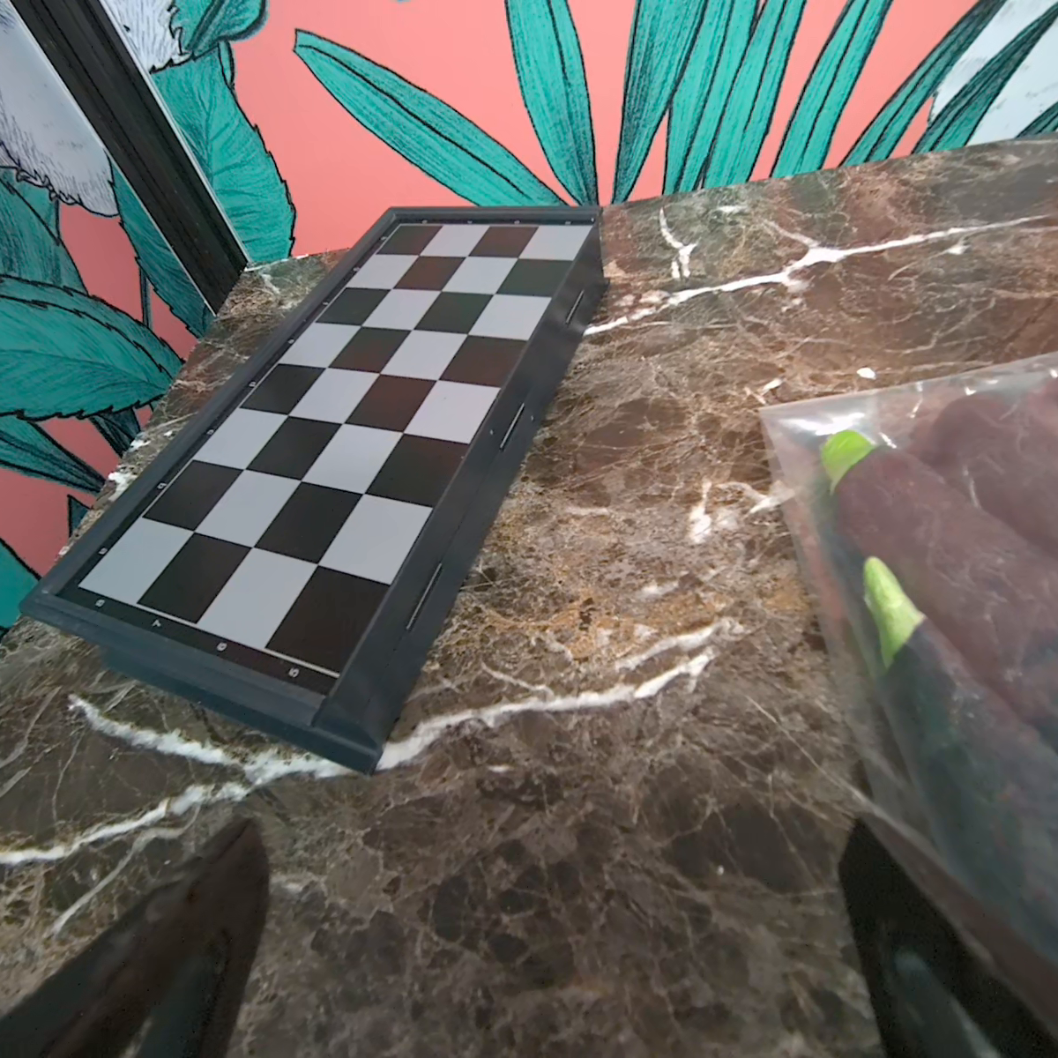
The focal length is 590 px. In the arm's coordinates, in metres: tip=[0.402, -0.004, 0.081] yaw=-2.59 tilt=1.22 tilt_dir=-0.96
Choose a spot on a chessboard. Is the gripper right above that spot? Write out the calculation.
Chessboard: pixel (263, 582)
Where the gripper would land: (600, 930)
Offset right in the image ≈ -0.095 m
Offset up in the image ≈ 0.083 m
Image right, in the arm's axes = (cos(yaw), sin(yaw)) = (cos(-2.59), sin(-2.59)) = (-0.852, -0.524)
Image up, in the arm's axes = (-sin(yaw), cos(yaw)) = (0.524, -0.852)
Move = offset right · image right + offset up · image up = -0.095 · (-0.852, -0.524) + 0.083 · (0.524, -0.852) = (0.124, -0.021) m
Goal = tip + move = (0.402, -0.004) + (0.124, -0.021) = (0.526, -0.025) m
Distance to move = √(0.124² + (-0.021)²) = 0.126 m
Lined up (within 0.02 m)? 0.126 ≥ 0.02, so no
